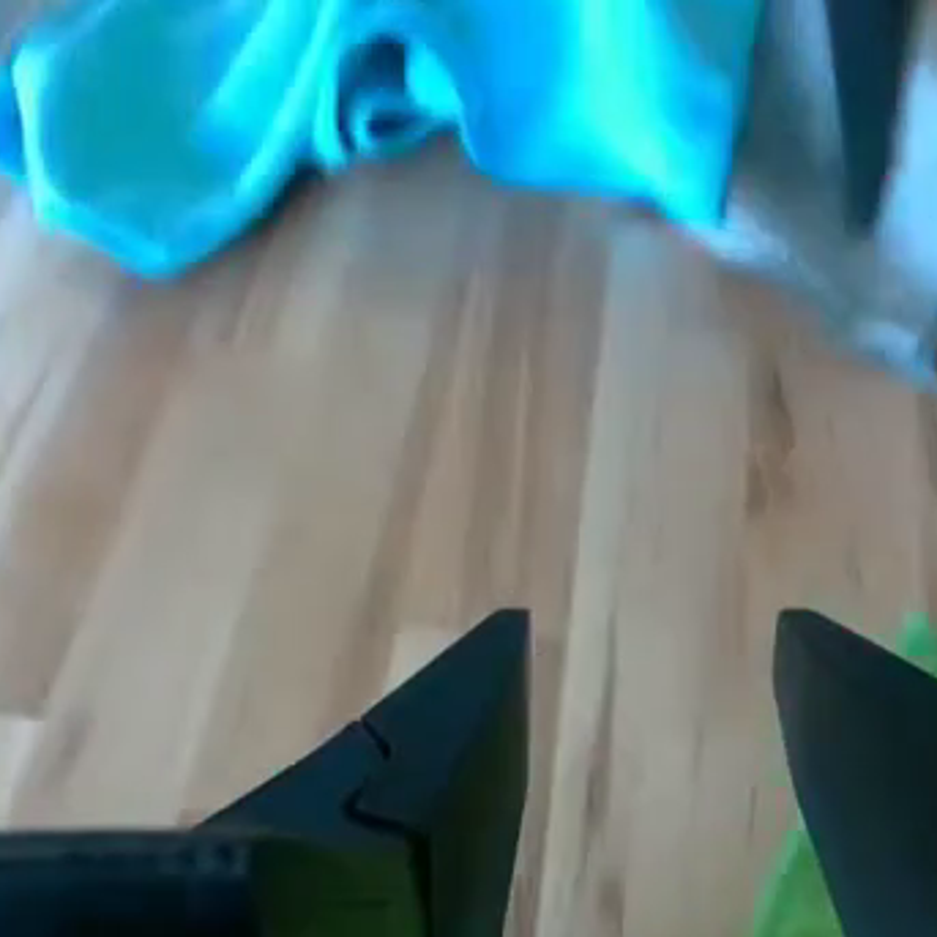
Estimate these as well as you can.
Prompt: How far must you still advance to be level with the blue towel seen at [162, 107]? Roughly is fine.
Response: About 10 in along the axis.

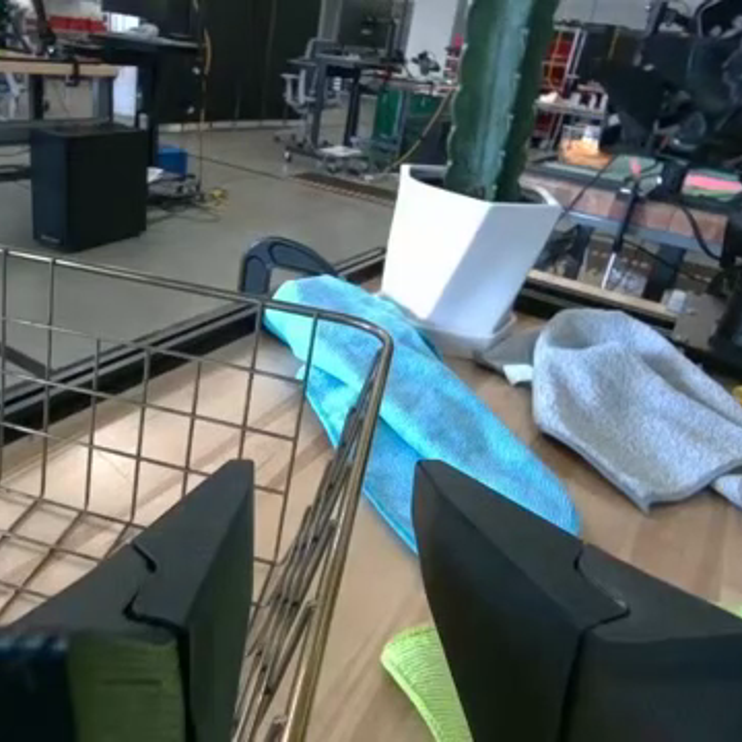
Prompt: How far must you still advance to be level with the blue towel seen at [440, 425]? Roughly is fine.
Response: About 12 in along the axis.

